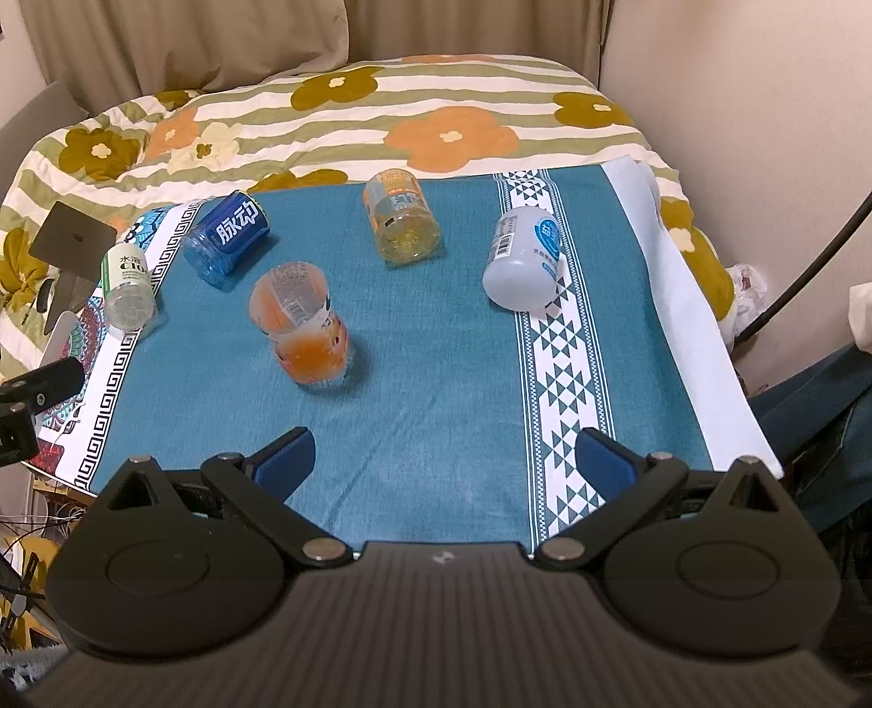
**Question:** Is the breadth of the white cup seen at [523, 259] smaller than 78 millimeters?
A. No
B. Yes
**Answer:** B

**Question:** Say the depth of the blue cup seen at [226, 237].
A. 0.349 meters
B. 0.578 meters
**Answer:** A

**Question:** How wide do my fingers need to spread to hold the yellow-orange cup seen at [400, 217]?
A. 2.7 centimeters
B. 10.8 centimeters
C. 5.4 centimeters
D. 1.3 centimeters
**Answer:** C

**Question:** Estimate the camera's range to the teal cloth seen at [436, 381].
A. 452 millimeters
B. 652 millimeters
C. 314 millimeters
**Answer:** C

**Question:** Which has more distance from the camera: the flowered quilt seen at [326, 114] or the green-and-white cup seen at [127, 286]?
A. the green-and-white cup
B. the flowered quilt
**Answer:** B

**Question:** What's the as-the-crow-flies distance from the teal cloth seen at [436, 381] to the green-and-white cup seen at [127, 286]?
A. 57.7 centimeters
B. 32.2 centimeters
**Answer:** B

